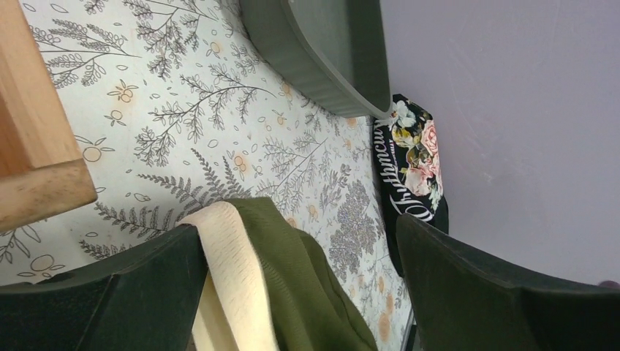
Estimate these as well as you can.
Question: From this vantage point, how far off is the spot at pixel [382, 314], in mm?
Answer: 436 mm

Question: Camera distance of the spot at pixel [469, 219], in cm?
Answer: 64.0 cm

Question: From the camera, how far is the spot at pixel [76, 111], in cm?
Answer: 16.0 cm

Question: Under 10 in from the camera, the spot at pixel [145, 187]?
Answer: yes

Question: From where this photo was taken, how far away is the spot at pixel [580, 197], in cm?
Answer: 53.9 cm

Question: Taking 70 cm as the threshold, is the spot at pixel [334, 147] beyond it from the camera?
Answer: no

